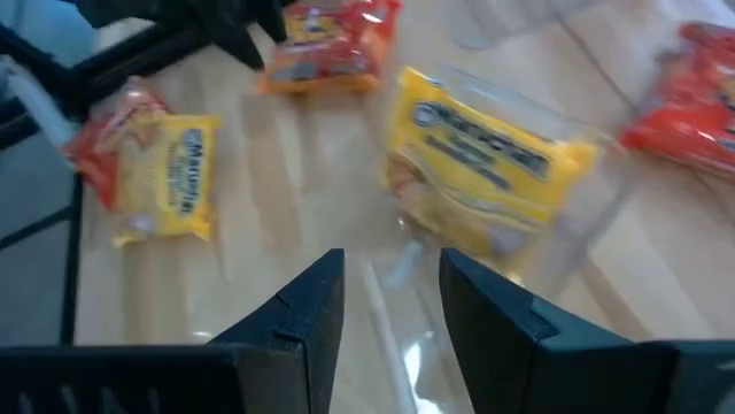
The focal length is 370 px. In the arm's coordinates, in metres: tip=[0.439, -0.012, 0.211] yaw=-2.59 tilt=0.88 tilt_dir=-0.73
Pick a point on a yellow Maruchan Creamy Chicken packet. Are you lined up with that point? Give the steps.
Yellow Maruchan Creamy Chicken packet: at (167, 150)
Where the gripper would land, going straight down: (466, 344)
Offset right in the image ~ -0.272 m
Offset up in the image ~ 0.191 m
Image right, in the arm's axes = (cos(yaw), sin(yaw)) = (cos(-2.59), sin(-2.59)) = (-0.852, -0.524)
Image up, in the arm's axes = (-sin(yaw), cos(yaw)) = (0.524, -0.852)
Move = offset right * image right + offset up * image up = -0.272 * (-0.852, -0.524) + 0.191 * (0.524, -0.852) = (0.332, -0.020) m
New position = tip + move = (0.439, -0.012) + (0.332, -0.020) = (0.771, -0.032) m
Length of the move = sqrt(0.332**2 + (-0.020)**2) = 0.333 m
Lined up (within 0.02 m)? 0.333 >= 0.02, so no
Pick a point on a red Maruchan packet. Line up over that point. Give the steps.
Red Maruchan packet: at (333, 53)
Where the gripper would land, going straight down: (466, 344)
Offset right in the image ~ -0.092 m
Offset up in the image ~ 0.274 m
Image right, in the arm's axes = (cos(yaw), sin(yaw)) = (cos(-2.59), sin(-2.59)) = (-0.852, -0.524)
Image up, in the arm's axes = (-sin(yaw), cos(yaw)) = (0.524, -0.852)
Move = offset right * image right + offset up * image up = -0.092 * (-0.852, -0.524) + 0.274 * (0.524, -0.852) = (0.222, -0.185) m
New position = tip + move = (0.439, -0.012) + (0.222, -0.185) = (0.661, -0.197) m
Length of the move = sqrt(0.222**2 + (-0.185)**2) = 0.289 m
Lined up before moving (within 0.02 m)? 0.289 >= 0.02, so no
